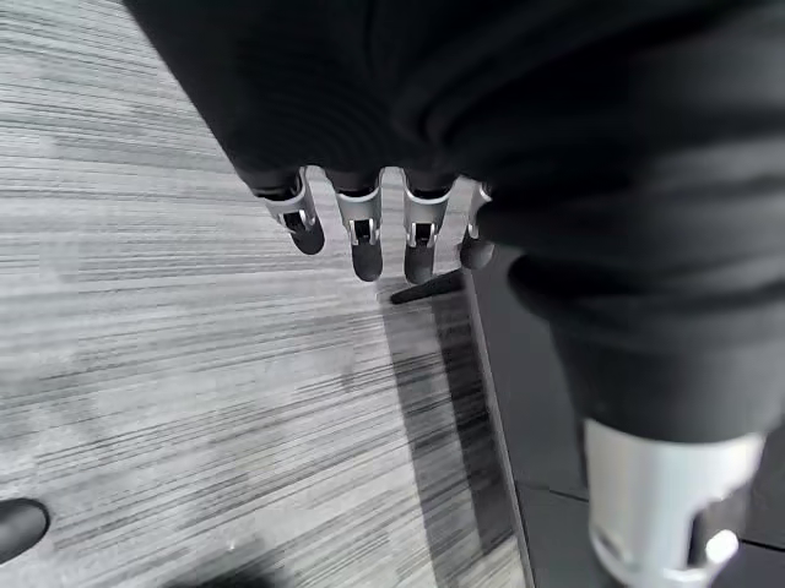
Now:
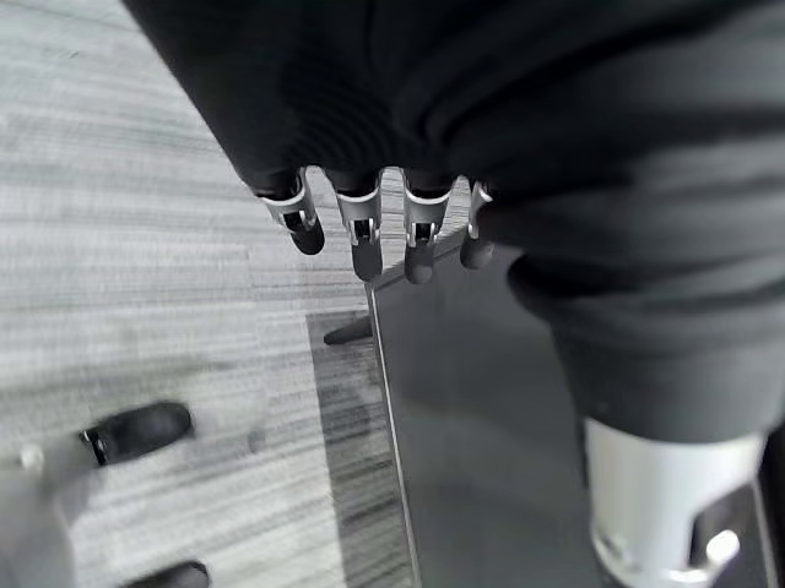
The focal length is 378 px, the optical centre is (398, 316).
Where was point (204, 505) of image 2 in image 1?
[316, 432]
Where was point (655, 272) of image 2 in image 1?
on the gripper
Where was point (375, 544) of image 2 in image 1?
[440, 468]
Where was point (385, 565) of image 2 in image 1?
[448, 485]
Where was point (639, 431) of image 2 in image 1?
on the gripper
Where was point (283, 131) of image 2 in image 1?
on the gripper
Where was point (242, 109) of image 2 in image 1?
on the gripper
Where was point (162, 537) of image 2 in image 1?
[289, 456]
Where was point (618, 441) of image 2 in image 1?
on the gripper
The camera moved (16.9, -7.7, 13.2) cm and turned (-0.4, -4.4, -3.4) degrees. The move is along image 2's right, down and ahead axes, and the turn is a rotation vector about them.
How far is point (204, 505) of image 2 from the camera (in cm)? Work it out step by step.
In image 1: (316, 432)
Lens distortion: small
With the camera's turn undone = (316, 432) rotated by (0.4, 4.4, 3.4) degrees = (340, 423)
Disparity in x = 340 - 204 = 136 px
Pixels from centre = 340 - 398 = -58 px
Depth = (focal length * move right - pixels from centre * move ahead) / disparity = (378 * 16.9 - (-58) * 13.2) / 136 = (6388.2 - (-765.6)) / 136 = 7153.8 / 136 = 52.6 cm
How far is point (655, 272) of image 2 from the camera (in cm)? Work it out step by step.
In image 1: it moves with the camera, so can't triangulate
Depth: about 4.9 cm
